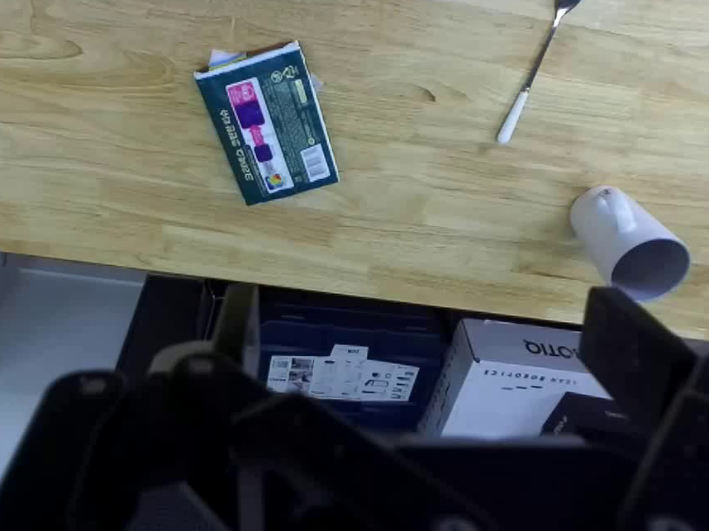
After a vertical flip (top swapped with bottom), which half of the image would the part of the white box seen at <515, 367> be in, right or left?
A) left B) right
B

Imagine arms parked at each side of the frame. Which arm, left or right, would need to stretch more to reach the mug?
A) left B) right
A

